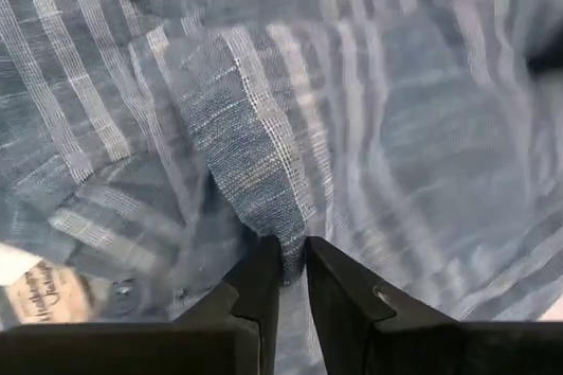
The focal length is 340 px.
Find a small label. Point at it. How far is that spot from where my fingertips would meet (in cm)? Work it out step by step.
Where the fingertips would meet: pixel (291, 254), depth ≈ 11.0 cm
Small label: pixel (47, 295), depth ≈ 14.3 cm
Ahead = object depth - fingertip depth = 14.3 - 11.0 = 3.3 cm
Right of the fingertips ≈ -10.0 cm
Down from the fingertips ≈ 2.3 cm
Straight-line distance = √(ahead² + right² + down²) = √(3.3² + (-10.0)² + 2.3²) = 10.8 cm
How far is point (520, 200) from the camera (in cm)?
17.4
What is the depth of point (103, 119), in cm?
14.4
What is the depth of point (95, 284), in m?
0.145
